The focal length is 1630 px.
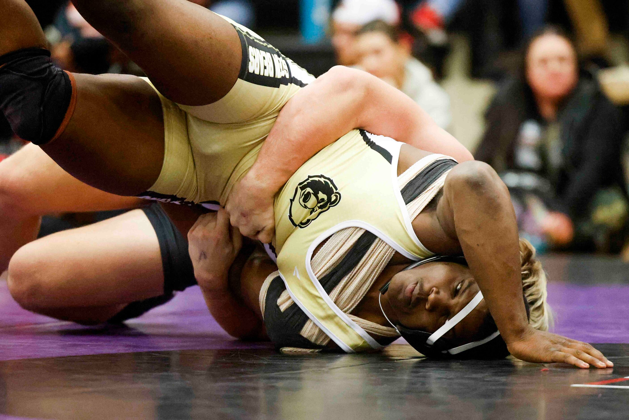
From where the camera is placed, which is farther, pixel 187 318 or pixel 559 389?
pixel 187 318

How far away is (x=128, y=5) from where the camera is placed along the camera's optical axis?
340cm

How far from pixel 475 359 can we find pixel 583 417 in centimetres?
134

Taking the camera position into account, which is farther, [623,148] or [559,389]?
[623,148]

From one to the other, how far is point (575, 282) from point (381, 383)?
196 inches

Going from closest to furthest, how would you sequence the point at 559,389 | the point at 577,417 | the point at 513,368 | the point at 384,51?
1. the point at 577,417
2. the point at 559,389
3. the point at 513,368
4. the point at 384,51

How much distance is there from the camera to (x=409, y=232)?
3.94 m

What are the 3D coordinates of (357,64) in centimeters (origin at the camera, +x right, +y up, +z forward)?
(29, 98, 1090)

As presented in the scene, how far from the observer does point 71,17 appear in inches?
488

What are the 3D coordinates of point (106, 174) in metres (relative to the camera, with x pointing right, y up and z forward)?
(-0.49, 0.08, 3.87)

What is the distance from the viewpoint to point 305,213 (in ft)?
13.5

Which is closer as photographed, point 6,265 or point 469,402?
point 469,402

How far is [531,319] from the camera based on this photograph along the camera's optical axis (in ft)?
13.6

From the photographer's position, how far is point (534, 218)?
444 inches

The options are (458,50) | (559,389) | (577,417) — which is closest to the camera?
(577,417)

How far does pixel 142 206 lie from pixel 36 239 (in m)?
0.40

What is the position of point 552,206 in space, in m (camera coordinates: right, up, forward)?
(1.66, 0.02, 11.37)

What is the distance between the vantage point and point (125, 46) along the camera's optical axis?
353cm

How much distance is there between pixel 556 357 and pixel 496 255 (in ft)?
0.89

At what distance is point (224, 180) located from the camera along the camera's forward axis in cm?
430

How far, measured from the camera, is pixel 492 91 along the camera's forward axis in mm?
14750

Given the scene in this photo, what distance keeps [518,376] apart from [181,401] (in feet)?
2.88

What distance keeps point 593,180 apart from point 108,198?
7.11 metres
